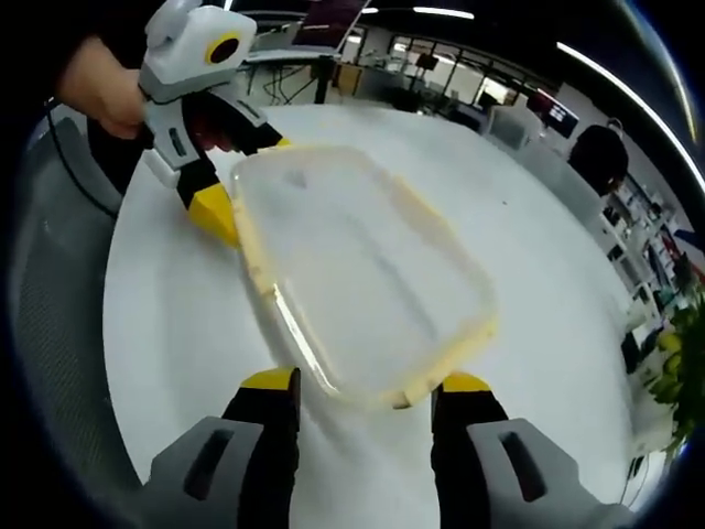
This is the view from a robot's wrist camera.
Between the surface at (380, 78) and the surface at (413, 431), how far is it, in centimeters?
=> They're about 543.8 centimeters apart.
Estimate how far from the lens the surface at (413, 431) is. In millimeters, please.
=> Maybe 120 millimeters.
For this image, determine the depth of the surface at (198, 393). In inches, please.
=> Maybe 4.0 inches.
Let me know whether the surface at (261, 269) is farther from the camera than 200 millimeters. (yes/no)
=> no
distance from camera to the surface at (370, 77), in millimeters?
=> Somewhere near 3639 millimeters.
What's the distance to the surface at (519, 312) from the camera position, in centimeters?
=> The camera is 20.6 centimeters from the surface at (519, 312).
